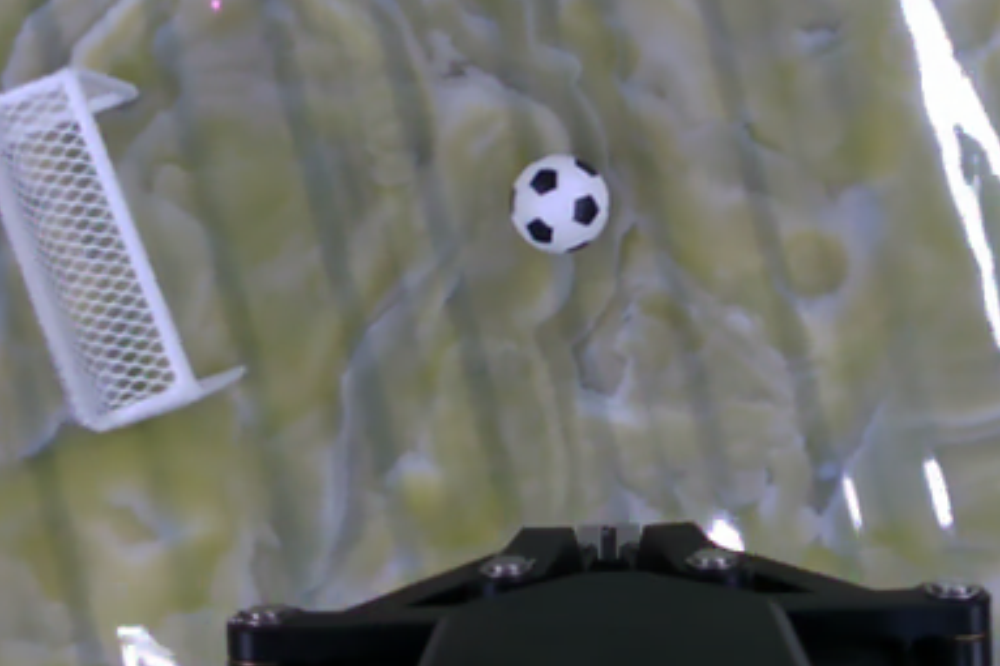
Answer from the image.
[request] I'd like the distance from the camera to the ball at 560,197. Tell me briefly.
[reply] I'd say 41.0 centimeters.
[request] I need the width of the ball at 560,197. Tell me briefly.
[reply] Just about 3.3 centimeters.
